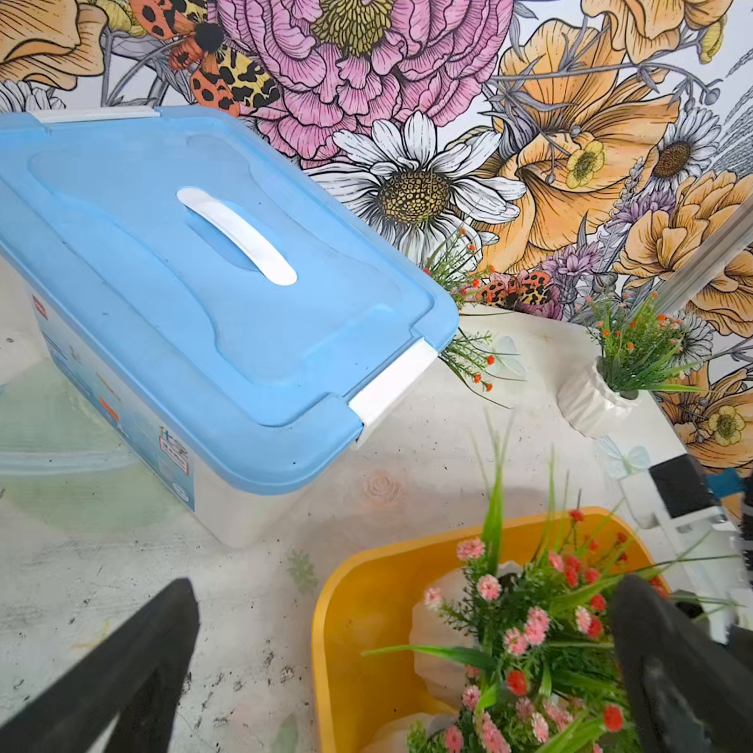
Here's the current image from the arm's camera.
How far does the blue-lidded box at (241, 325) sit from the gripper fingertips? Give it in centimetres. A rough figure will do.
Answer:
22cm
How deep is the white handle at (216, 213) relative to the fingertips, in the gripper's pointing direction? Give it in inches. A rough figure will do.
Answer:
11in
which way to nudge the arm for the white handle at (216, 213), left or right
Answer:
Left
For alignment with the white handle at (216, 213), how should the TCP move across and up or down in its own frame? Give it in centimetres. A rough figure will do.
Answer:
Left: 15cm, then up: 4cm
